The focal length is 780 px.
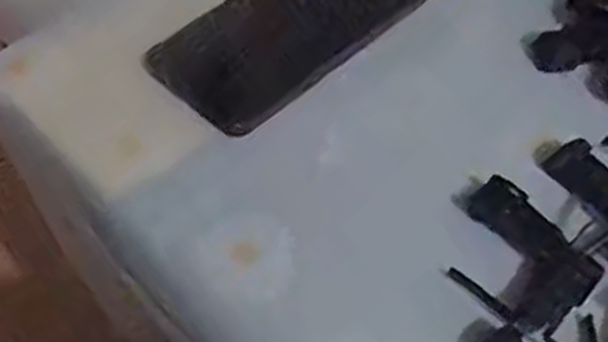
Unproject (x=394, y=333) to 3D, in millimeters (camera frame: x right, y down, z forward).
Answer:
(40, 72, 355)

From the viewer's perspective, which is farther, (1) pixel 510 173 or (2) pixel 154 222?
(1) pixel 510 173

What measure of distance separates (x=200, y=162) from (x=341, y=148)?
0.073 m

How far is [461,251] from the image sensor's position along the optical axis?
38.0cm

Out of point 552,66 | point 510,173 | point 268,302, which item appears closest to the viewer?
point 268,302

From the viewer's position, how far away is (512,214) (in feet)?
1.273

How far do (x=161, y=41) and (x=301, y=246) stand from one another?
0.148 metres

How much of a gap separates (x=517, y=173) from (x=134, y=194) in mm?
191

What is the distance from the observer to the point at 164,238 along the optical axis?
0.362 metres

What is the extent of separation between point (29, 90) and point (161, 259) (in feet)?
0.393

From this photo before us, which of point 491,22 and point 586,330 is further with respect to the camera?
point 491,22

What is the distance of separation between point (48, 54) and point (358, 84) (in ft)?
0.563

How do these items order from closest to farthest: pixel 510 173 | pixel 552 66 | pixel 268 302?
pixel 268 302 < pixel 510 173 < pixel 552 66

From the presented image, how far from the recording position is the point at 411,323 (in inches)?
14.10

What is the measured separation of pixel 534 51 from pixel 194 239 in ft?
0.740

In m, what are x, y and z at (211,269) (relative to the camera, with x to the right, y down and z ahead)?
(-0.043, 0.046, 0.359)

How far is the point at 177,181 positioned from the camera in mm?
382

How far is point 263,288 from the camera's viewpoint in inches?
14.12

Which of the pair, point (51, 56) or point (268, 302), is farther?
point (51, 56)

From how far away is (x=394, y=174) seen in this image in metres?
0.403

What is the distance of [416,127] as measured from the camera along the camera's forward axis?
425 millimetres

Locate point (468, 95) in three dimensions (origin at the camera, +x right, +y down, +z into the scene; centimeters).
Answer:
(8.8, -4.1, 44.2)

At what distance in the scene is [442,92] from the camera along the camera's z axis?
0.442m
